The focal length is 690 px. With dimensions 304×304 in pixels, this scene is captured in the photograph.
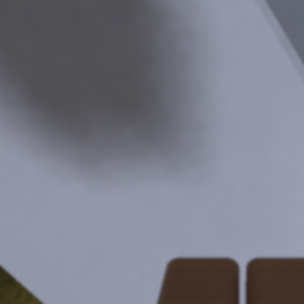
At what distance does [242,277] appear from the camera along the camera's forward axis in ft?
0.343

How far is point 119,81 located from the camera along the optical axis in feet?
0.280

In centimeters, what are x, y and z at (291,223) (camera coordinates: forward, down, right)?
(9.8, 1.0, 2.0)

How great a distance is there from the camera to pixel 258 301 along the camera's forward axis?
0.241ft

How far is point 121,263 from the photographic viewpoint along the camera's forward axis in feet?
0.342

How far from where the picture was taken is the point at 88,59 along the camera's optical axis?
0.275 feet

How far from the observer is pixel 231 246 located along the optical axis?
3.97 inches

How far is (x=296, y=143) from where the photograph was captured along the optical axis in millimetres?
89

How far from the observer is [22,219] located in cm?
10.0

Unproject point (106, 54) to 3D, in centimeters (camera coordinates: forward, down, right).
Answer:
(8.3, -1.2, -0.5)
